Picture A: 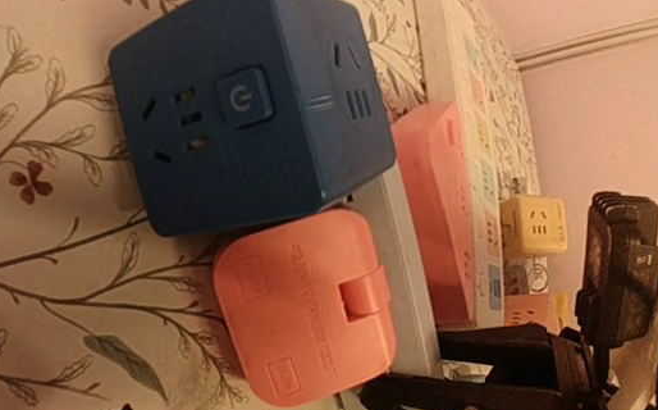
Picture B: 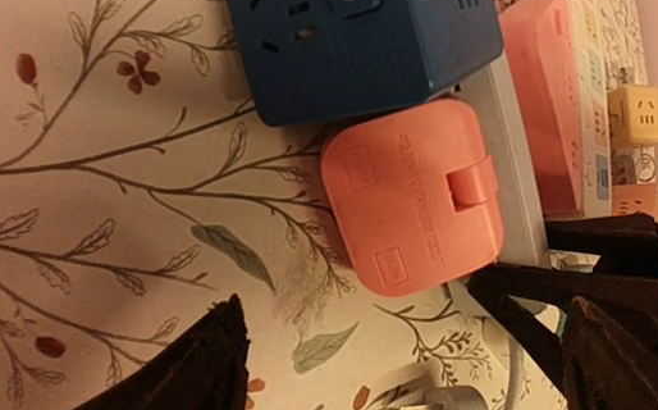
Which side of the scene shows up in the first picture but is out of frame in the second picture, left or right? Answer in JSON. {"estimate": "right"}
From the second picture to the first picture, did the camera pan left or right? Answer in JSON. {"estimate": "right"}
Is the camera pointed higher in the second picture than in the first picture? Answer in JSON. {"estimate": "no"}
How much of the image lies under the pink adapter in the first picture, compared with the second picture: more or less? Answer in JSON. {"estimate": "less"}
